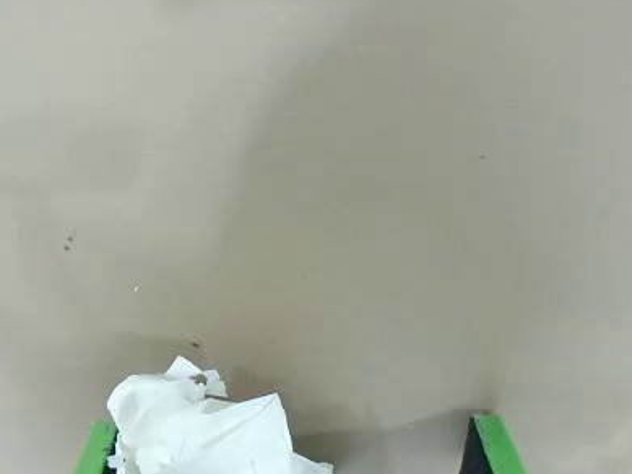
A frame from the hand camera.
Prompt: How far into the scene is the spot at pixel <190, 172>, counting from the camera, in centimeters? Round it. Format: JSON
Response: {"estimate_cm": 11}

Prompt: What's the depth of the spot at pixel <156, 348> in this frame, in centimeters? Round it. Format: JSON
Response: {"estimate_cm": 13}

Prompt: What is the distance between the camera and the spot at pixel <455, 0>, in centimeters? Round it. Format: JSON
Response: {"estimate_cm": 9}

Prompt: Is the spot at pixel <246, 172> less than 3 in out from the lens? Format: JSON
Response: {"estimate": false}

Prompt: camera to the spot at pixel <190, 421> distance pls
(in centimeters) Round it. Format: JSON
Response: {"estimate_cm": 10}

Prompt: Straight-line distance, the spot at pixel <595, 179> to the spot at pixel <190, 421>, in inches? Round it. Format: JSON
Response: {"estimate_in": 3}

